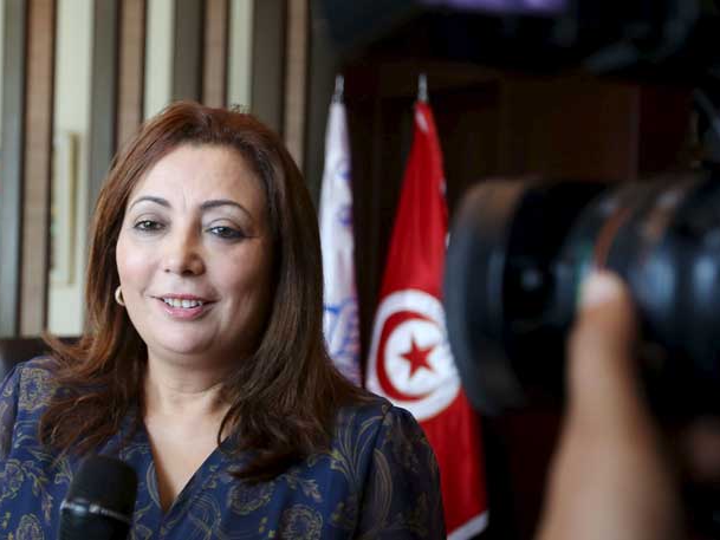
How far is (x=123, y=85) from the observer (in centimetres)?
387

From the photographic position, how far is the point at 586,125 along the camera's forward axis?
2983mm

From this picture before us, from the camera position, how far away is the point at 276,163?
78.4 inches

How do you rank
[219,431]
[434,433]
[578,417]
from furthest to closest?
1. [434,433]
2. [219,431]
3. [578,417]

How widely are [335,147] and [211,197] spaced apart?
5.50ft

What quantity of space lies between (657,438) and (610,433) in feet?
0.10

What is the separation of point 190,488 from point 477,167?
2072 millimetres

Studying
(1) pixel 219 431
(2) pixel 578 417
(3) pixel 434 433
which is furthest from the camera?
(3) pixel 434 433

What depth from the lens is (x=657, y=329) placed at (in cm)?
61

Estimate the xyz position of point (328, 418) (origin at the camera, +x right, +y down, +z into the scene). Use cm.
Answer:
(-5, 25, 197)

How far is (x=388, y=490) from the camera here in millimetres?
1894

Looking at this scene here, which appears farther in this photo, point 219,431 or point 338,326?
point 338,326

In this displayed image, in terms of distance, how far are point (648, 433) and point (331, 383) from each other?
1.49 m

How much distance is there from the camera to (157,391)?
2.02 meters

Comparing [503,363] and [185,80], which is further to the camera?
[185,80]

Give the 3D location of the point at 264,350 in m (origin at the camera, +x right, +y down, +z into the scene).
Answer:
(-0.16, 0.14, 1.99)

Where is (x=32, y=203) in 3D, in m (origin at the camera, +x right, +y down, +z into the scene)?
(-1.07, -0.22, 3.81)

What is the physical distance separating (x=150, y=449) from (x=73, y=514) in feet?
2.95

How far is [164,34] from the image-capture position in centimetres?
469

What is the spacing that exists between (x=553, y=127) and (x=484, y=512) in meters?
1.12

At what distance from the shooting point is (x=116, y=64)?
3.72 m

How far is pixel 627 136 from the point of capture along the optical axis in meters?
2.84

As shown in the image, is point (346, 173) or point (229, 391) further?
point (346, 173)
